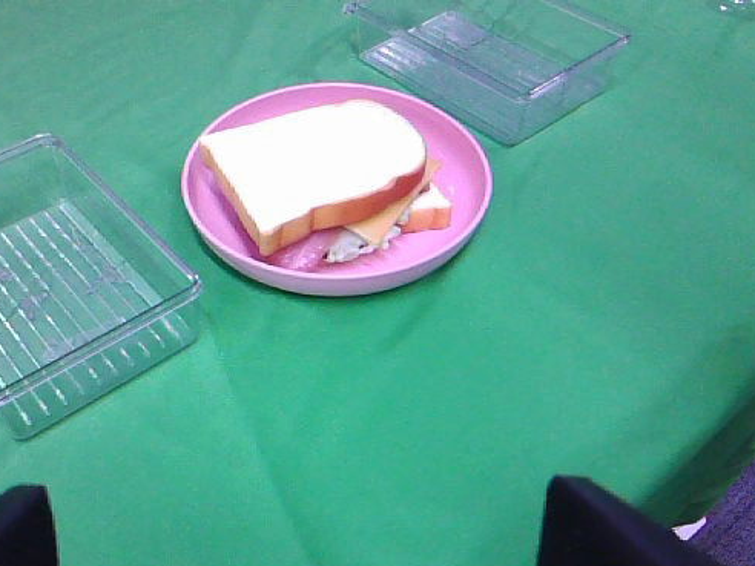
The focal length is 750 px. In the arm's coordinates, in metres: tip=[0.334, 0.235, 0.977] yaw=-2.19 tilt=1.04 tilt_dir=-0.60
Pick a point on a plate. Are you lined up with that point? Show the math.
Plate: pixel (415, 253)
Where the gripper would land if lowered vertically: below the image
Error right in the image: about 0.080 m
Error up in the image: about 0.304 m
Image right, in the arm's axes = (cos(yaw), sin(yaw)) = (cos(-2.19), sin(-2.19)) = (-0.580, -0.814)
Image up, in the arm's axes = (-sin(yaw), cos(yaw)) = (0.814, -0.580)
Move = error right * image right + error up * image up = 0.080 * (-0.580, -0.814) + 0.304 * (0.814, -0.580) = (0.201, -0.241) m
Goal = tip + move = (0.334, 0.235) + (0.201, -0.241) = (0.535, -0.006) m
Distance to move = sqrt(0.201^2 + (-0.241)^2) = 0.314 m
Lined up (within 0.02 m)? 0.314 >= 0.02, so no
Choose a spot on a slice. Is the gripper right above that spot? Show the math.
Slice: pixel (303, 172)
Where the gripper would land if lowered vertically: below the image
Error right in the image: about 0.005 m
Error up in the image: about 0.336 m
Image right, in the arm's axes = (cos(yaw), sin(yaw)) = (cos(-2.19), sin(-2.19)) = (-0.580, -0.814)
Image up, in the arm's axes = (-sin(yaw), cos(yaw)) = (0.814, -0.580)
Move = error right * image right + error up * image up = 0.005 * (-0.580, -0.814) + 0.336 * (0.814, -0.580) = (0.271, -0.199) m
Goal = tip + move = (0.334, 0.235) + (0.271, -0.199) = (0.605, 0.036) m
Distance to move = sqrt(0.271^2 + (-0.199)^2) = 0.336 m
Lined up (within 0.02 m)? 0.336 >= 0.02, so no
